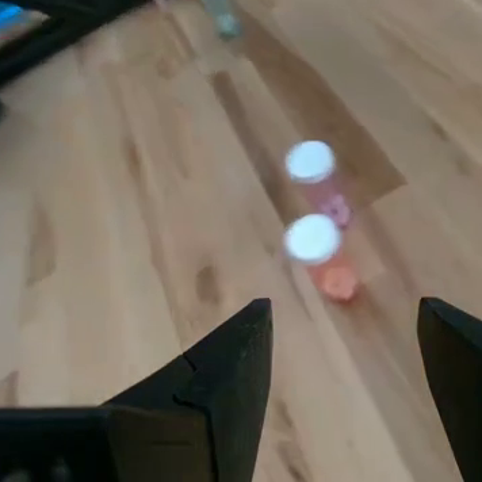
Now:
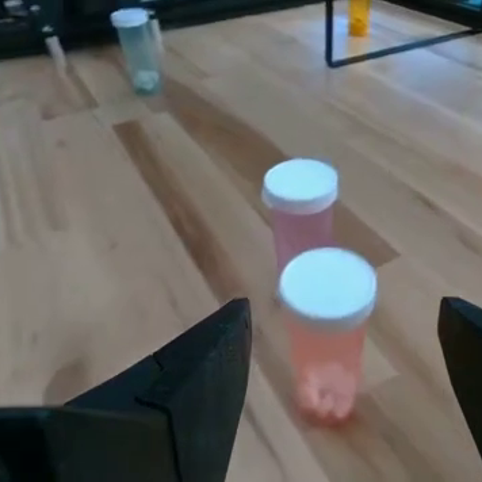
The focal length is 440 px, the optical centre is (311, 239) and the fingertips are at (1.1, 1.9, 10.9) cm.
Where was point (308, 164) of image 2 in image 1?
[315, 146]
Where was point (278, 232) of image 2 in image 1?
[299, 193]
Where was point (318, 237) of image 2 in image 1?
[326, 193]
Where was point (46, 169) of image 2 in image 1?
[172, 127]
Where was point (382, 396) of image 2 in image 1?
[372, 285]
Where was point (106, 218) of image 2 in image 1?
[213, 166]
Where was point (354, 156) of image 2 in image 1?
[388, 85]
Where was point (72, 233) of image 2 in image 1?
[194, 180]
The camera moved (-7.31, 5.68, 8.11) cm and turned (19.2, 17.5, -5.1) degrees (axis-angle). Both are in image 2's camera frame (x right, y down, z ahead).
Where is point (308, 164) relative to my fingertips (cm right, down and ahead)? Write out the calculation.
Match in image 1: (315, 146)
Lens distortion: small
With the camera's turn undone = (315, 146) rotated by (-19.2, -17.5, 5.1) degrees = (178, 290)
Shift in x = 178 − 308 = -130 px
Pixels from centre = 178 − 311 = -133 px
Depth = (focal length × move right − pixels from centre × move ahead) ÷ shift = (440 × (-7.31) − (-133) × 8.11) ÷ (-130) = (-3216.4 − (-1078.63)) ÷ (-130) = -2137.77 ÷ (-130) = 16.4 cm
Right of the camera = (x − centre x) × depth ÷ focal length = (308 − 311) × 16.4 ÷ 440 = -0.1 cm
Down from the camera = (y − centre y) × depth ÷ focal length = (164 − 239) × 16.4 ÷ 440 = -2.8 cm
From the fingertips = (right, down, depth) − fingertips = (-0.1, -2.8, 16.4) − (1.1, 1.9, 10.9) = (-1.2, -4.7, 5.5) cm
If I closed now, would that point be between the fingertips? no
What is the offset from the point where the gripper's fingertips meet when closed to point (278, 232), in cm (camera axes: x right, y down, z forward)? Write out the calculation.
Match in image 1: (299, 193)
Lens distortion: small
With the camera's turn undone = (299, 193) rotated by (-19.2, -17.5, 5.1) degrees = (154, 338)
Shift in x = 154 − 278 = -124 px
Pixels from centre = 154 − 311 = -157 px
Depth = (focal length × move right − pixels from centre × move ahead) ÷ shift = (440 × (-7.31) − (-157) × 8.11) ÷ (-124) = (-3216.4 − (-1273.27)) ÷ (-124) = -1943.13 ÷ (-124) = 15.7 cm
Right of the camera = (x − centre x) × depth ÷ focal length = (278 − 311) × 15.7 ÷ 440 = -1.2 cm
Down from the camera = (y − centre y) × depth ÷ focal length = (232 − 239) × 15.7 ÷ 440 = -0.2 cm
From the fingertips = (right, down, depth) − fingertips = (-1.2, -0.2, 15.7) − (1.1, 1.9, 10.9) = (-2.3, -2.1, 4.8) cm
If I closed now, would that point be between the fingertips? no
